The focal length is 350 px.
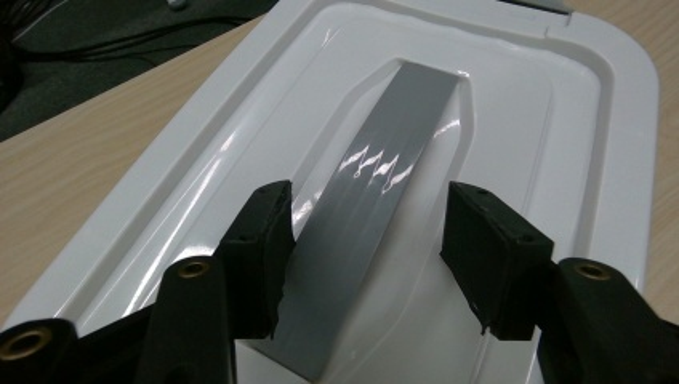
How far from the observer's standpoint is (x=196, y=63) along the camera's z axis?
0.353 m

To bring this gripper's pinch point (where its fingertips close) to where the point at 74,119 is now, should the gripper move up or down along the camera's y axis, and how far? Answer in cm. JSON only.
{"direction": "up", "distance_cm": 7.7}

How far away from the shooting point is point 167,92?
33.7cm

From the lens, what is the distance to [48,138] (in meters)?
0.319

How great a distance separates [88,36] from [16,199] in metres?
1.492

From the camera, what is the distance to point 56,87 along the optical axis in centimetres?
128.2

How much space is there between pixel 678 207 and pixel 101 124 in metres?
0.480

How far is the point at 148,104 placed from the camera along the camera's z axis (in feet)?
1.086

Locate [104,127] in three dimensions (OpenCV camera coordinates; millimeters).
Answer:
(-219, -61, 321)

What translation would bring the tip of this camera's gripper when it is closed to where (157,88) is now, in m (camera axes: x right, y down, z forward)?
(-0.188, -0.109, 0.226)

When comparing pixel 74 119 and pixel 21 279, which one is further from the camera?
pixel 74 119

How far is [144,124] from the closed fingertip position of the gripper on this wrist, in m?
0.289

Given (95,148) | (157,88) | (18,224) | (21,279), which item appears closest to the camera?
(21,279)

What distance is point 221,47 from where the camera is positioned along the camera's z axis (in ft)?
1.184

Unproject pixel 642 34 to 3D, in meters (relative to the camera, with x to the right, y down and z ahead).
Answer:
(0.290, -0.151, 0.331)

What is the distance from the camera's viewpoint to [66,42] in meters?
1.398

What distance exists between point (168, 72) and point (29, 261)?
204 mm

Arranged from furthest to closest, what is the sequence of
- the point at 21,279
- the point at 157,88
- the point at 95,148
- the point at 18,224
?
1. the point at 157,88
2. the point at 95,148
3. the point at 18,224
4. the point at 21,279

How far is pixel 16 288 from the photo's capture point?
0.253m

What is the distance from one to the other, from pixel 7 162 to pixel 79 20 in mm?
1570

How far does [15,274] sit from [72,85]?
4.414 feet

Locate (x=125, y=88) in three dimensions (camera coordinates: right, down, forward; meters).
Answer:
(-0.213, -0.103, 0.343)

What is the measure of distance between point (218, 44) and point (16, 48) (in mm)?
1621

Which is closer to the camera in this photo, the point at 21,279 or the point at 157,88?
the point at 21,279

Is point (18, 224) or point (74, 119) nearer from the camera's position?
point (18, 224)

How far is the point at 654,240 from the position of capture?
241mm
